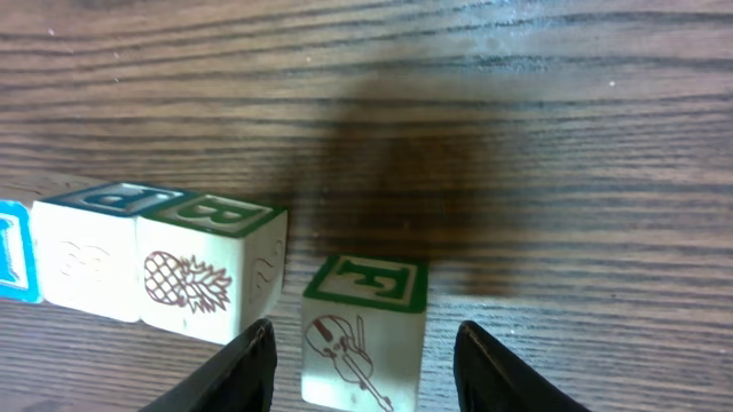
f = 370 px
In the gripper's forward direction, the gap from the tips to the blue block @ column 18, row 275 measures 13 mm.
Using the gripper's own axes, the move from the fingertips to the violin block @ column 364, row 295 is 1 mm to the right, 15 mm up and 1 mm back.
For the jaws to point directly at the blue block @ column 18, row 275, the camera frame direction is up.
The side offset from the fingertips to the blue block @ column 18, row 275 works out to 96 mm to the left.
